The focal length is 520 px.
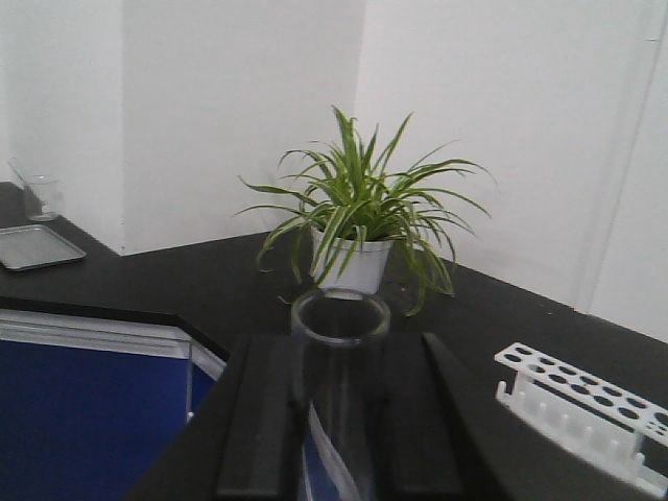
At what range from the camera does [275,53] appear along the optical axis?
4.085ft

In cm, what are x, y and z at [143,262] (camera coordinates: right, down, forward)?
(-40.2, 5.8, 109.0)

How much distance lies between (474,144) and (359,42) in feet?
1.491

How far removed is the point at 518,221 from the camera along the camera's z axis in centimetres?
122.5

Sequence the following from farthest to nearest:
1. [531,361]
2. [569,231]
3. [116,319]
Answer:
[569,231] → [116,319] → [531,361]

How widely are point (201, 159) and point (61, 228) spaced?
15.06 inches

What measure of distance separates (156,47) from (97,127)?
0.219 meters

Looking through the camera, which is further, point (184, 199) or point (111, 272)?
point (184, 199)

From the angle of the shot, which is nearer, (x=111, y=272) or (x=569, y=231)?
(x=111, y=272)

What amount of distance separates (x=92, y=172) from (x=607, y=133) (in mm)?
1101

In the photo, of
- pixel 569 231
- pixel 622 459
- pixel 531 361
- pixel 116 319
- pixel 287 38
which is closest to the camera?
pixel 622 459

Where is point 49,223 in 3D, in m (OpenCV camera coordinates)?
(-0.682, -0.027, 1.244)

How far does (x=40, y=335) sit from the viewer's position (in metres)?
0.931

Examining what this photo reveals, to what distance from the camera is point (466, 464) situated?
0.247 feet

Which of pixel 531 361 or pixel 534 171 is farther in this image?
pixel 534 171

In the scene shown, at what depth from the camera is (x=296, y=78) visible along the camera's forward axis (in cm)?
131.9

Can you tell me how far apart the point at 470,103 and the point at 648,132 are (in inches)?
15.45

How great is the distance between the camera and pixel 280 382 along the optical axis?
0.315 ft

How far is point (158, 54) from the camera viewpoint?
1.039 m

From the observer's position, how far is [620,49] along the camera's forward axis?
1.027m

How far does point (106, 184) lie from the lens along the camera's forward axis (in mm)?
1111

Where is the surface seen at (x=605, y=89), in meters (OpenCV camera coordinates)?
(0.549, -0.297, 1.057)

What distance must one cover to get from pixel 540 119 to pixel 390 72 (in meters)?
0.435
